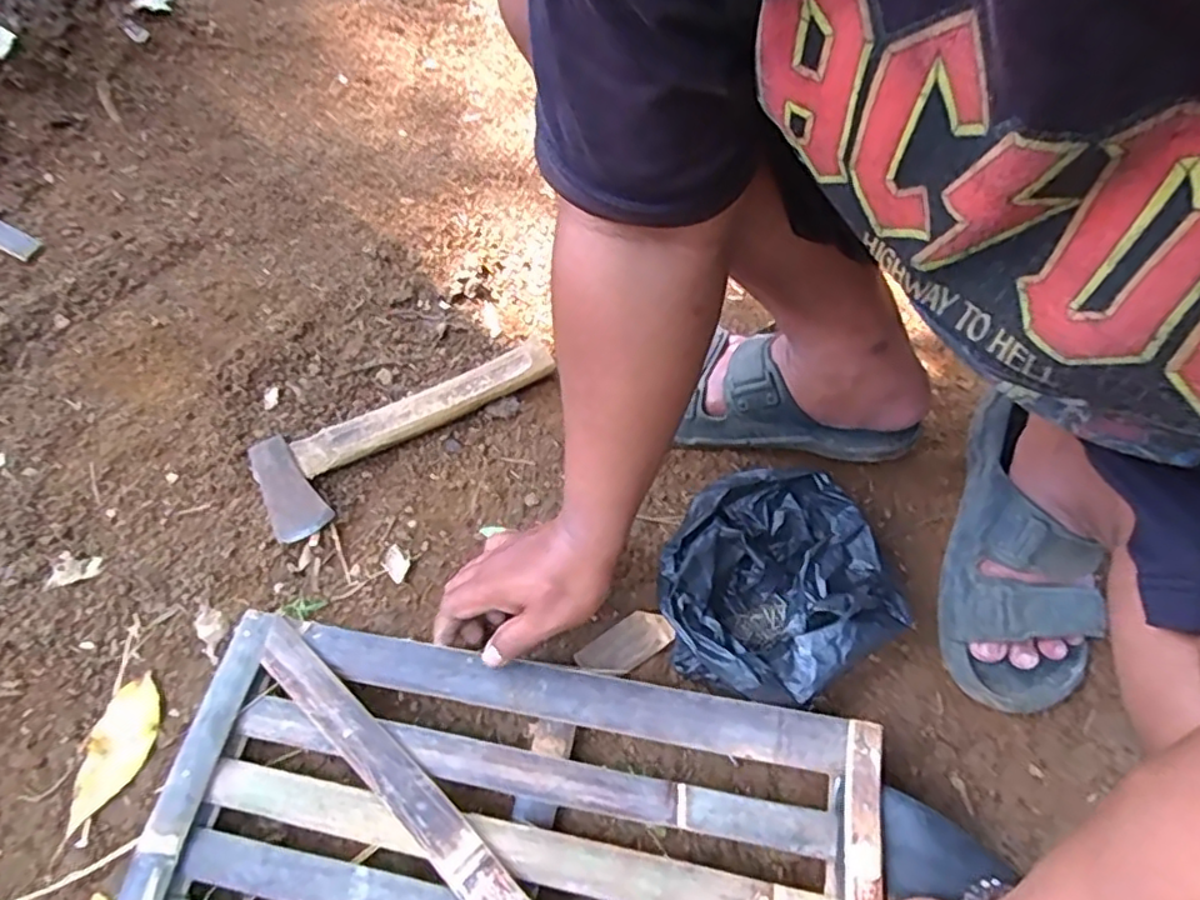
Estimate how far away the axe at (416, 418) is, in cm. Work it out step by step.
Edges: (253, 479), (555, 364)
Actual size ≈ 28.5 cm
Size in the image = √((555 - 253)² + (479 - 364)²) = 323 px
Focal length ≈ 700 px
Depth = focal length × actual size / size in the image = 700 × 28.5 / 323 = 61.8 cm
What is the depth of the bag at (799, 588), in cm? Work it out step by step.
Edges: (658, 602), (907, 602)
Actual size ≈ 19.5 cm
Size in the image = 907 - 658 = 249 px
Depth = focal length × actual size / size in the image = 700 × 19.5 / 249 = 54.8 cm
